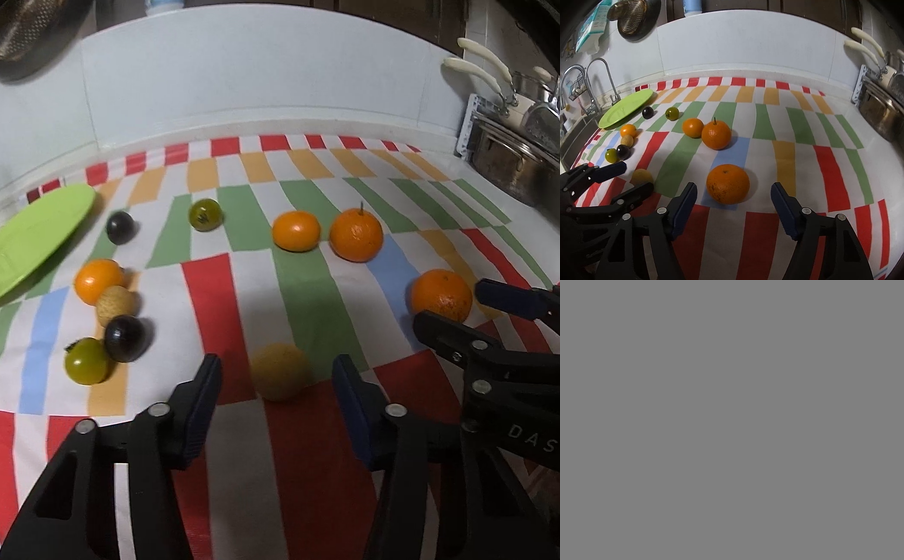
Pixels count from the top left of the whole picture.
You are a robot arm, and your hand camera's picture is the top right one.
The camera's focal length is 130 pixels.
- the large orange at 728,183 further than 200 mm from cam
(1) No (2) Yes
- (1)
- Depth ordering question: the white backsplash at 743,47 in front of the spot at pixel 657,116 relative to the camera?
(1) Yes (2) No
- (2)
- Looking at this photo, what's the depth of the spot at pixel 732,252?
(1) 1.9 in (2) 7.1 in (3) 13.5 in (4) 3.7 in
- (4)
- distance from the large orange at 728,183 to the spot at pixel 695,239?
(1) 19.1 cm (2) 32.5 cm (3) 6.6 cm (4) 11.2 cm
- (3)
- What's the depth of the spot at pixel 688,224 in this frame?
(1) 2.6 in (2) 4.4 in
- (2)
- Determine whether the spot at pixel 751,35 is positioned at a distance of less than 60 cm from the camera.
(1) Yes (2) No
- (1)
